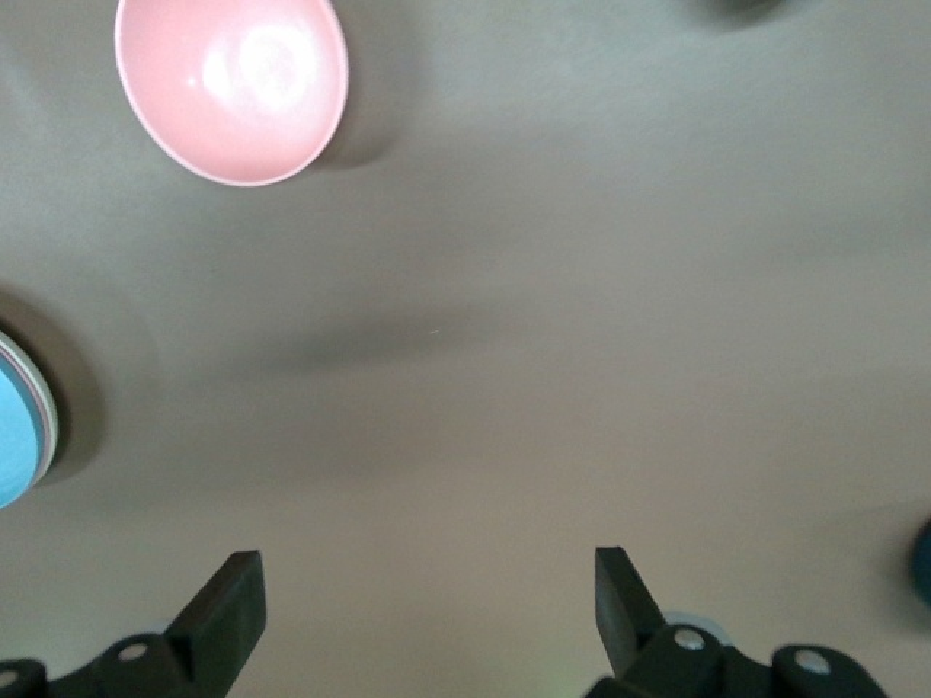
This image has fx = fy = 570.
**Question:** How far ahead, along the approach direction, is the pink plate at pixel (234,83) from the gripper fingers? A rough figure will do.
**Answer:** 0.23 meters

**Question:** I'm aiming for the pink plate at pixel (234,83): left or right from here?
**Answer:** left

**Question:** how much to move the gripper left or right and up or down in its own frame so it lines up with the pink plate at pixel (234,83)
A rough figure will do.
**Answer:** left by 0.14 meters, then up by 0.21 meters

